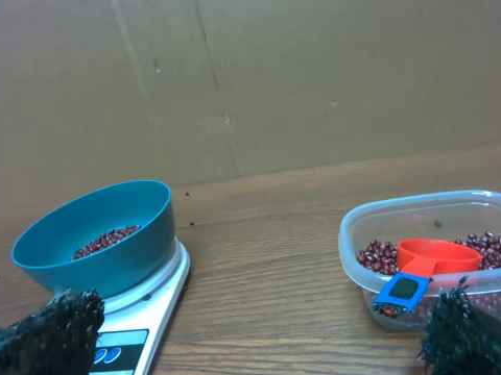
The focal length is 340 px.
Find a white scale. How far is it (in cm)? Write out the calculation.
Location: (140, 308)
Edge pixels: (110, 297), (168, 320)
Span in pixels = sqrt((168 - 110)^2 + (320 - 297)^2) = 62 px
True span ≈ 6.3 cm
Distance = focal length * true span / span in pixels = 340 * 6.3 / 62 = 34.5 cm
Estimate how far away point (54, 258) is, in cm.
39.5
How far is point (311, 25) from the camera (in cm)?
52.1
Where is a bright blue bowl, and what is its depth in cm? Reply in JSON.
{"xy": [130, 203], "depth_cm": 44.8}
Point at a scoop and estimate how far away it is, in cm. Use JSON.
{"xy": [428, 256], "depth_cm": 27.7}
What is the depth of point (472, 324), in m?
0.08
